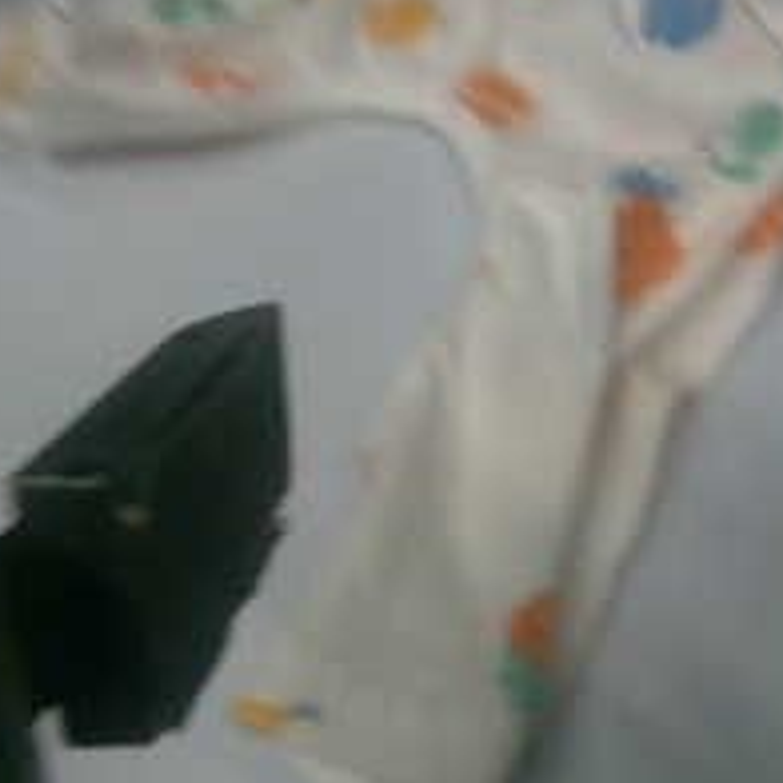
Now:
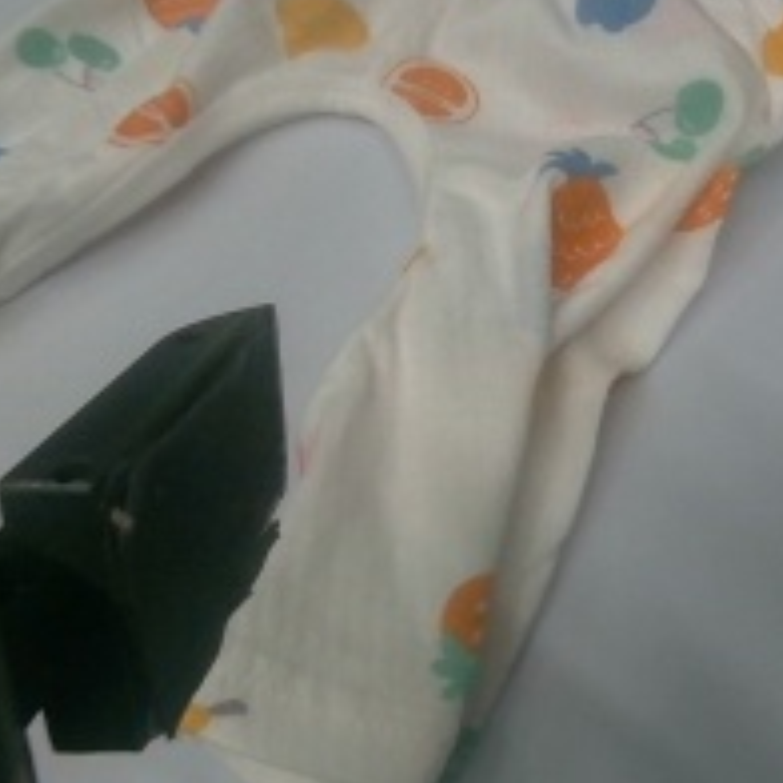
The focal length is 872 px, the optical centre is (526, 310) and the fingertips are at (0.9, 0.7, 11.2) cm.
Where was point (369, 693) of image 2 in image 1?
[438, 703]
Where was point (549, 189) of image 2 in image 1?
[612, 208]
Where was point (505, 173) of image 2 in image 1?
[568, 189]
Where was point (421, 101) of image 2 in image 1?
[485, 110]
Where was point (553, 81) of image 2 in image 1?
[617, 97]
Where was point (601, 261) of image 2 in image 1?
[662, 281]
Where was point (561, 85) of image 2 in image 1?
[625, 101]
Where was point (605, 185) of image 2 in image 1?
[667, 206]
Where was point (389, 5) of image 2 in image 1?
[461, 7]
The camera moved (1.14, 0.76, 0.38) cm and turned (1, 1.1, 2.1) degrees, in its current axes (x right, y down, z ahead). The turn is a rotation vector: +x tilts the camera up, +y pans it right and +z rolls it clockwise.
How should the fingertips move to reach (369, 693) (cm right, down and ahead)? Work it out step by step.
Same point in image 1: (438, 703)
Lens distortion: small
Corrected for the turn = (438, 703) rotated by (-1, -1.1, -2.1) degrees = (435, 726)
Shift in x = 435 − 369 = 66 px
Pixels from centre = 435 − 526 = -91 px
Depth = (focal length × move right − pixels from centre × move ahead) ÷ shift = (872 × 1.14 − (-91) × 0.38) ÷ 66 = (994.08 − (-34.58)) ÷ 66 = 1028.66 ÷ 66 = 15.6 cm
Right of the camera = (x − centre x) × depth ÷ focal length = (369 − 526) × 15.6 ÷ 872 = -2.8 cm
Down from the camera = (y − centre y) × depth ÷ focal length = (693 − 310) × 15.6 ÷ 872 = 6.9 cm
From the fingertips = (right, down, depth) − fingertips = (-2.8, 6.9, 15.6) − (0.9, 0.7, 11.2) = (-3.7, 6.2, 4.4) cm
Is that point where the fingertips would close? no
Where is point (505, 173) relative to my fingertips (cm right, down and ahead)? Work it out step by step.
Same point in image 1: (568, 189)
Lens distortion: small
Corrected for the turn = (568, 189) rotated by (-1, -1.1, -2.1) degrees = (547, 203)
Shift in x = 547 − 505 = 42 px
Pixels from centre = 547 − 526 = 21 px
Depth = (focal length × move right − pixels from centre × move ahead) ÷ shift = (872 × 1.14 − 21 × 0.38) ÷ 42 = (994.08 − 7.98) ÷ 42 = 986.1 ÷ 42 = 23.5 cm
Right of the camera = (x − centre x) × depth ÷ focal length = (505 − 526) × 23.5 ÷ 872 = -0.6 cm
Down from the camera = (y − centre y) × depth ÷ focal length = (173 − 310) × 23.5 ÷ 872 = -3.7 cm
From the fingertips = (right, down, depth) − fingertips = (-0.6, -3.7, 23.5) − (0.9, 0.7, 11.2) = (-1.5, -4.4, 12.3) cm
Is that point where the fingertips would close? no
